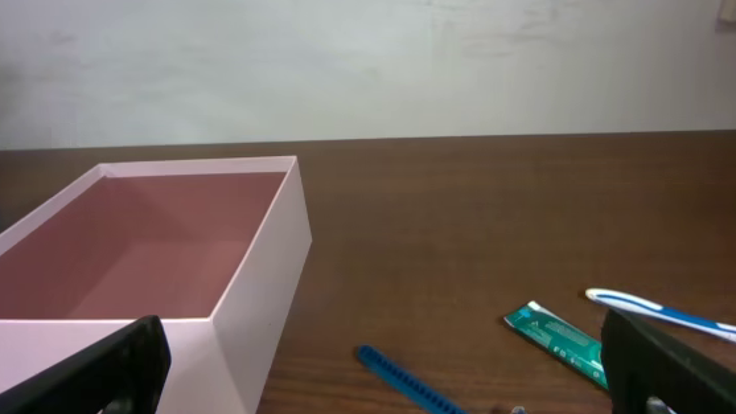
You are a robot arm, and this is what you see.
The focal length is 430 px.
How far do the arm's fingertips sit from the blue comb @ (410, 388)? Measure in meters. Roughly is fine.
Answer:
0.20
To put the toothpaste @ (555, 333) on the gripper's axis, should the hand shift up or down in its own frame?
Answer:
down
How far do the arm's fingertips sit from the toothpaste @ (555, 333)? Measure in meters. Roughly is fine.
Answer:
0.24
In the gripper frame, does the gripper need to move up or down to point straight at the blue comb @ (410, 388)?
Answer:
down
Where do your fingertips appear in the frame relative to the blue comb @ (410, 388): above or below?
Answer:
above
